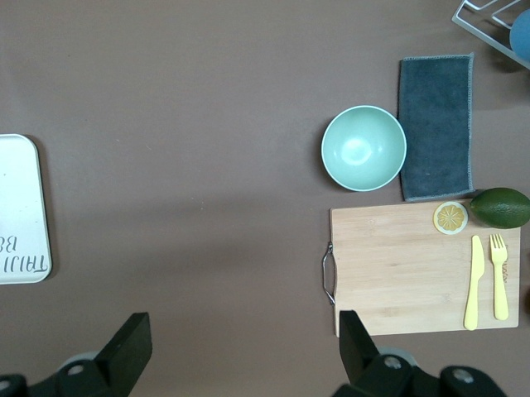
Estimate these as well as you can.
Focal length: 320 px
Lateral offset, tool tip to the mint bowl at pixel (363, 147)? 17.8 cm to the right.
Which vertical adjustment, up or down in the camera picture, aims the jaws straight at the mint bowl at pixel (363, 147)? Up.
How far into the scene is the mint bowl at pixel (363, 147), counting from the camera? 54.3 cm.
